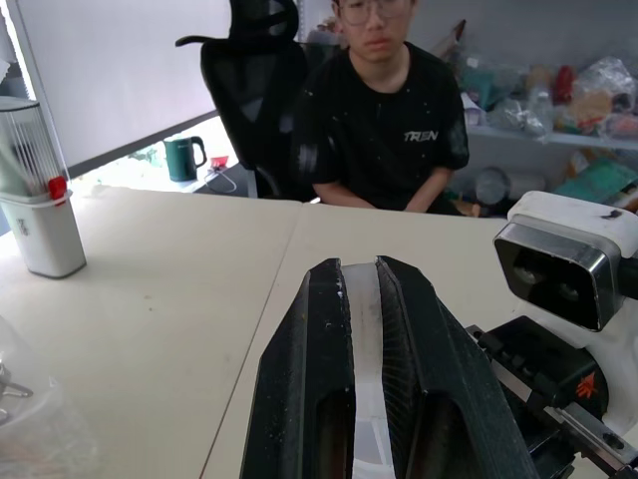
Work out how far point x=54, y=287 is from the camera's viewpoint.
44.5 cm
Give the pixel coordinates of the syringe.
Not visible
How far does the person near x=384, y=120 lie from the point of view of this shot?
88.2 cm
